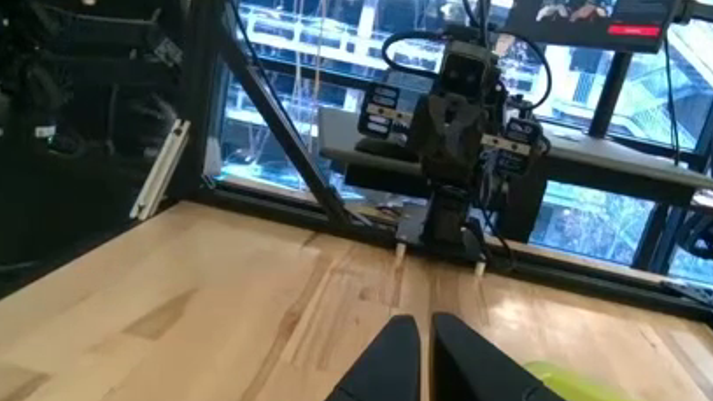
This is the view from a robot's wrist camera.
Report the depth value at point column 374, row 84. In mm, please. Maybe 616 mm.
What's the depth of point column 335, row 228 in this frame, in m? I'd say 0.77 m.
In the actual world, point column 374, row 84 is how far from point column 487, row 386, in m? Close to 0.56 m.
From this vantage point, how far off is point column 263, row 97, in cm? 75 cm from the camera.
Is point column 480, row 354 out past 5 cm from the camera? Yep.
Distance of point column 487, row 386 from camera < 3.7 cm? Nope.
